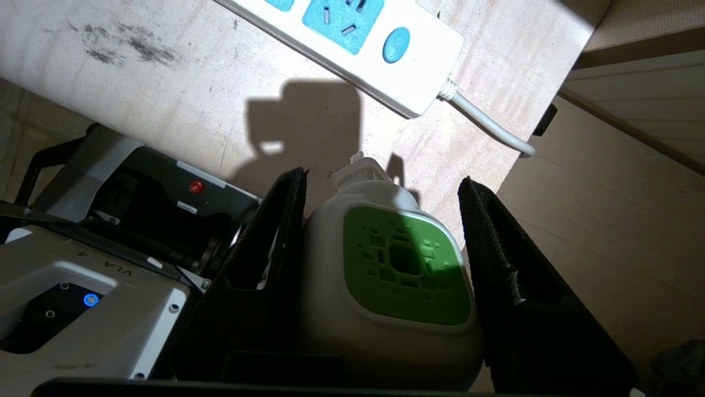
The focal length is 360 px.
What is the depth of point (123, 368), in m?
0.323
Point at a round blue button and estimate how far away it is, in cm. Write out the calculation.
Position in the image: (400, 36)
Edges: (387, 62), (405, 27)
Size in pixels = sqrt((405 - 387)**2 + (62 - 27)**2) = 39 px
Physical size ~ 2.1 cm
Distance from the camera = focal length * physical size / size in pixels = 360 * 2.1 / 39 = 19.4 cm
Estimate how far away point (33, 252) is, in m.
0.367
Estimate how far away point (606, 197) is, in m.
1.211
